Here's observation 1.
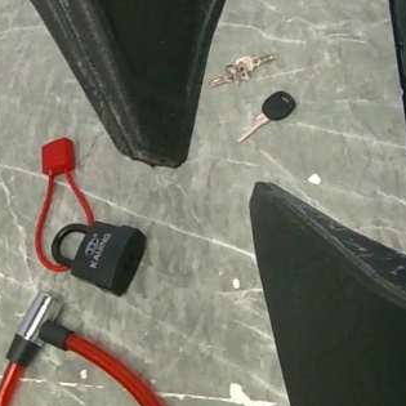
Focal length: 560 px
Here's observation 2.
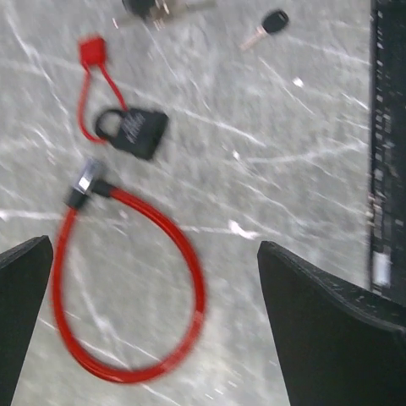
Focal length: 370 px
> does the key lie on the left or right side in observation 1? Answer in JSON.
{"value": "right"}
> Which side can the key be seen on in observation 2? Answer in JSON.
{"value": "right"}
